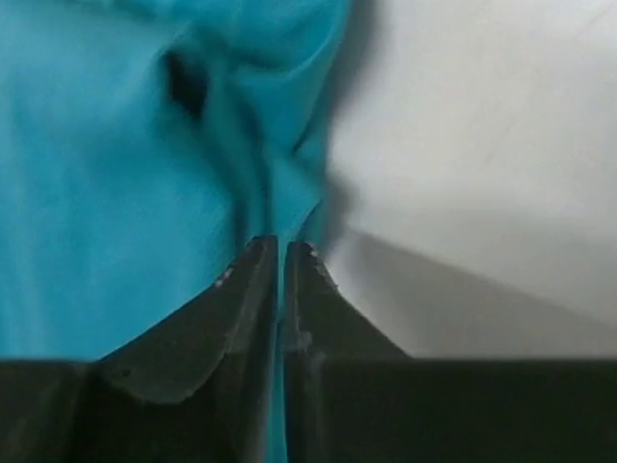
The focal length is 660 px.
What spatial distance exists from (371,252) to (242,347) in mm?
85

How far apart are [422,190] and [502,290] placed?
0.094 ft

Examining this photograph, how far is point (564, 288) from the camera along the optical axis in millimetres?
135

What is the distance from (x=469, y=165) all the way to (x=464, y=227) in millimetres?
14

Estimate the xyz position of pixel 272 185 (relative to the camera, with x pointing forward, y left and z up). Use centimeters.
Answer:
(16.9, 0.9, 1.2)

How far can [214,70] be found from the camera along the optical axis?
0.545 feet

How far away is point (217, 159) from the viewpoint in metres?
0.17

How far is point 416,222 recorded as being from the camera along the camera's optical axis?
155mm

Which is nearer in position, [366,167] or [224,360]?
[224,360]

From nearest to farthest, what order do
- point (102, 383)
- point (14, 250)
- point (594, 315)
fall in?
point (102, 383)
point (594, 315)
point (14, 250)

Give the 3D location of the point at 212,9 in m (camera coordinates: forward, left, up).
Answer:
(0.171, 0.026, 0.060)

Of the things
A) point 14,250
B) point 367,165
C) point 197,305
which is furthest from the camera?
point 14,250

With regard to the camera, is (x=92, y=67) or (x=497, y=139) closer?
(x=497, y=139)

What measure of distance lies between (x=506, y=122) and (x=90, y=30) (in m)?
0.12

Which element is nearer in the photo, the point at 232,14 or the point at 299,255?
the point at 299,255

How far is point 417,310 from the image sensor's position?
0.16 metres

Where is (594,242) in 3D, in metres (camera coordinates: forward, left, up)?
(0.128, -0.056, -0.002)

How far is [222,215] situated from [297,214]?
0.02 meters

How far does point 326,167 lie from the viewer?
0.554 ft

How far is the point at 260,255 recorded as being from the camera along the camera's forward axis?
133mm

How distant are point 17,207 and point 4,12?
2.70 inches

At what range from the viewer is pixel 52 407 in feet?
0.11

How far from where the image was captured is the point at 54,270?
231 millimetres
